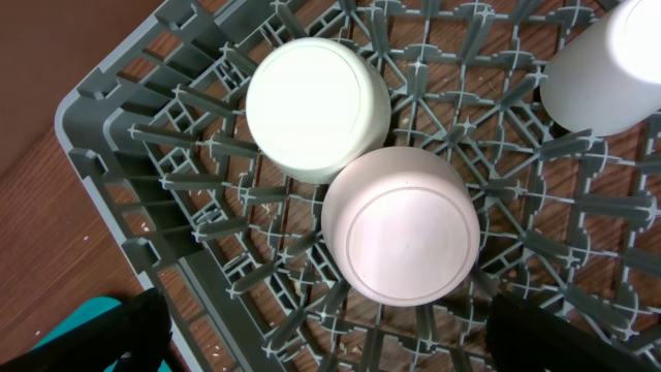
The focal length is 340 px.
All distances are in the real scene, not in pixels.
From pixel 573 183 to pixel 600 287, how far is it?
0.296ft

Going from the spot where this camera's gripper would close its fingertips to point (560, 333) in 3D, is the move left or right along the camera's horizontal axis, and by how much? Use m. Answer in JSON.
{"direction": "right", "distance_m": 0.048}

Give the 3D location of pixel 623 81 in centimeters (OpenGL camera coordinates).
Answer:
(17.0, 5.9, -19.1)

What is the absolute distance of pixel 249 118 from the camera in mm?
254

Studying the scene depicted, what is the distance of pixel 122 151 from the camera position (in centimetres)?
33.0

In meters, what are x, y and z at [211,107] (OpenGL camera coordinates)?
(-0.107, 0.071, -0.309)

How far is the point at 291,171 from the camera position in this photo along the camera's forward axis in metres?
0.258

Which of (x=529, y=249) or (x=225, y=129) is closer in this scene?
(x=529, y=249)

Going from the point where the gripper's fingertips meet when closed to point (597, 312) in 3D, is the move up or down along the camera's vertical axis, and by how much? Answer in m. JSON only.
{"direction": "down", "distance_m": 0.057}

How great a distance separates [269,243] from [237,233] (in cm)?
4.1

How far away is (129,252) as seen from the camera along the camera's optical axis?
272 mm

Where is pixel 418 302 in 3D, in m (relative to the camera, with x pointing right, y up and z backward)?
(0.062, -0.080, -0.227)

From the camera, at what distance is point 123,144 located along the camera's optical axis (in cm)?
33.5

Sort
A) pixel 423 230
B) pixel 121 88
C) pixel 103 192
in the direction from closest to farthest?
pixel 423 230
pixel 103 192
pixel 121 88

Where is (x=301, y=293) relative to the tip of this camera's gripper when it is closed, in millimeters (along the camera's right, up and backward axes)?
(-26, -72, -231)

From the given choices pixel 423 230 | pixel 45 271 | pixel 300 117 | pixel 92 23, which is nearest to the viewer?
pixel 423 230

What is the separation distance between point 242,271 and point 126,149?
17.0cm

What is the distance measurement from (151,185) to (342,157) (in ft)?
0.711

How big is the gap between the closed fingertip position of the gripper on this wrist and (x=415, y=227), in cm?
13.4

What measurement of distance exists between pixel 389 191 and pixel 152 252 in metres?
0.215

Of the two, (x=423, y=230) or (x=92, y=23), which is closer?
(x=423, y=230)

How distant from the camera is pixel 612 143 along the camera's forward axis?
0.908 feet

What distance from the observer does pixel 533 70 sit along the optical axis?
0.285 m

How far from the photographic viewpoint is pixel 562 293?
27.4 centimetres

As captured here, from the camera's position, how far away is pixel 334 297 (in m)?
0.277

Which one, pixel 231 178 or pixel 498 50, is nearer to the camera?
pixel 498 50

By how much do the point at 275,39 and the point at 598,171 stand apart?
0.306 meters
